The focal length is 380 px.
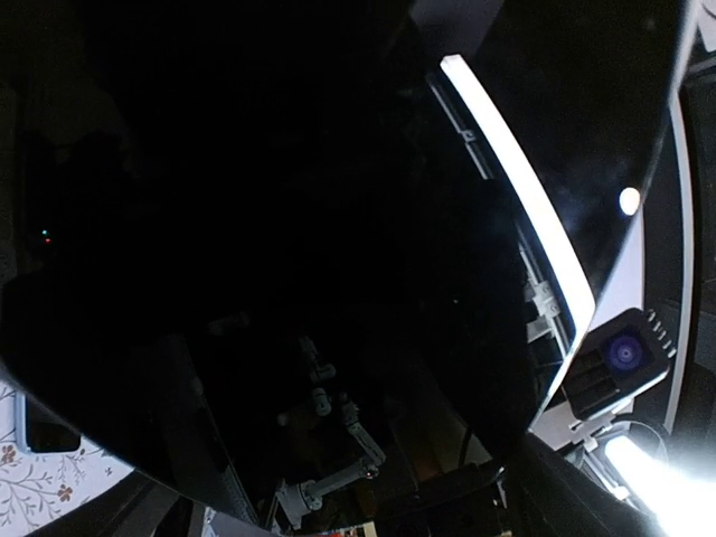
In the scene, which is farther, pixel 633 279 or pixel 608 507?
pixel 633 279

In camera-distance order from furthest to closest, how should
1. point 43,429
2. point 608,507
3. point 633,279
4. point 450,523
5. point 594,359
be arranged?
point 633,279 → point 43,429 → point 594,359 → point 450,523 → point 608,507

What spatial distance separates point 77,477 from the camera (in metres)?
0.254

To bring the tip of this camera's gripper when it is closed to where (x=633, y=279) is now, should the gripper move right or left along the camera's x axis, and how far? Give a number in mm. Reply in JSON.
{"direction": "right", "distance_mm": 645}

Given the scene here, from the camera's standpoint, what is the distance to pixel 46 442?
222 mm

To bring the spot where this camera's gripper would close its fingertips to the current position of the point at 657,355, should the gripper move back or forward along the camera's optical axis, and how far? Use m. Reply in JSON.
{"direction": "forward", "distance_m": 0.029}

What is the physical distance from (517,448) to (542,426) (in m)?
0.083

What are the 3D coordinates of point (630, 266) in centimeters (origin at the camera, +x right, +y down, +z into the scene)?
(63.1, 0.8, 71.9)

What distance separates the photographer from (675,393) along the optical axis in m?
1.606

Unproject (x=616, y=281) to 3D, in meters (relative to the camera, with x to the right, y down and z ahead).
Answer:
(0.593, 0.041, 0.725)

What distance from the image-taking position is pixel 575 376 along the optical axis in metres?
0.139

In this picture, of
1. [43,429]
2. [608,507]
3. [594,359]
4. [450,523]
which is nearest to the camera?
[608,507]

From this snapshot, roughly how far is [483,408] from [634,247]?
0.884m

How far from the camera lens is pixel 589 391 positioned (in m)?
0.134

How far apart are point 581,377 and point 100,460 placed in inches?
16.35

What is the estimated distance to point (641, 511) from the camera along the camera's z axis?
460 millimetres

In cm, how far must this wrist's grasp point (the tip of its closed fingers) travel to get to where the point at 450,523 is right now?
6.0

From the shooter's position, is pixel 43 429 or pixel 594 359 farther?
pixel 43 429

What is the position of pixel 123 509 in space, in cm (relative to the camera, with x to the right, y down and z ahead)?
(-4.5, 4.8, 5.4)

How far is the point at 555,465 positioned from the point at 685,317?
235.9 centimetres

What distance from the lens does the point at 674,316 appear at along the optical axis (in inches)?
73.54

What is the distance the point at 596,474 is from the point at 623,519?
83.2cm

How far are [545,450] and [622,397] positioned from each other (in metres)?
0.082

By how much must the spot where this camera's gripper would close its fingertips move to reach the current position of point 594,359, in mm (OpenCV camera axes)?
(102, -11, 44)

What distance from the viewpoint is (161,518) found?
68 millimetres

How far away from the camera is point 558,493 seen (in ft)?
0.205
